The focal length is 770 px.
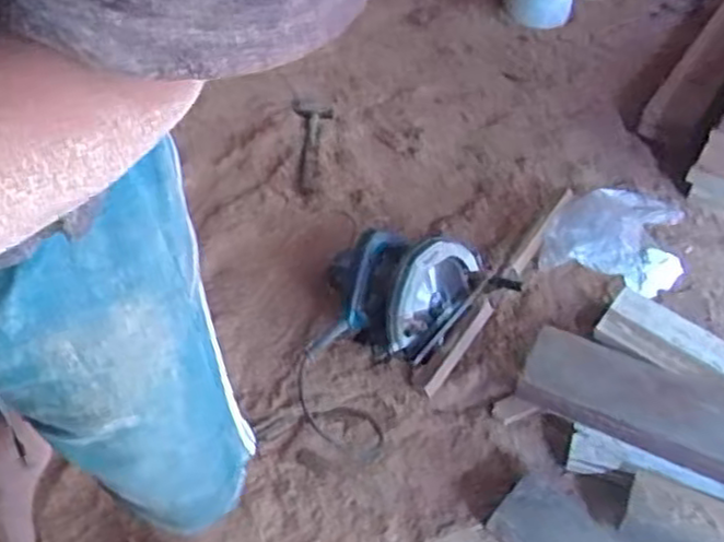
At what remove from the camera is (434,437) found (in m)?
1.132

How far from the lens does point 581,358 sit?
105.3 centimetres

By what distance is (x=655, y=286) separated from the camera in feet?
4.011

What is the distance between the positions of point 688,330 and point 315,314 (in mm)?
567

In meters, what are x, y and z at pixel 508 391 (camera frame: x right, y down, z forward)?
(0.213, 0.176, 1.122)

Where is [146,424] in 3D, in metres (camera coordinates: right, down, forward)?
(-0.171, 0.121, 0.608)

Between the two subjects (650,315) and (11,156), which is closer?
(11,156)

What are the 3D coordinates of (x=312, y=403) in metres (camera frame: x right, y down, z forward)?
(-0.076, 0.204, 1.180)

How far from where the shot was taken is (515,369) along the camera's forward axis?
114.8cm

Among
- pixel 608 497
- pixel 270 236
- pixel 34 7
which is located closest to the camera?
pixel 34 7

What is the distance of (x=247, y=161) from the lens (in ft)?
4.931

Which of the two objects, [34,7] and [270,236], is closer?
[34,7]

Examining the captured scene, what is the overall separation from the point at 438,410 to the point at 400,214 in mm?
436

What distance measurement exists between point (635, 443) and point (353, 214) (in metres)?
0.652

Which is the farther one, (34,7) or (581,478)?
(581,478)

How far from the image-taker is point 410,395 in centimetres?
115.4

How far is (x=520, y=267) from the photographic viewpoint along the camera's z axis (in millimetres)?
1295

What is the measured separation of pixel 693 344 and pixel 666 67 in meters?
0.737

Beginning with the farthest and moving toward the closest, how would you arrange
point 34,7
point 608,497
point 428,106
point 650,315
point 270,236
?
1. point 428,106
2. point 270,236
3. point 650,315
4. point 608,497
5. point 34,7

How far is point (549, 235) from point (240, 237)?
0.547 metres

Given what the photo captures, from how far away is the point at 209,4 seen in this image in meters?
0.237

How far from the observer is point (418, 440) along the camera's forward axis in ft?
3.712

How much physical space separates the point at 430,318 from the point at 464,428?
0.595ft
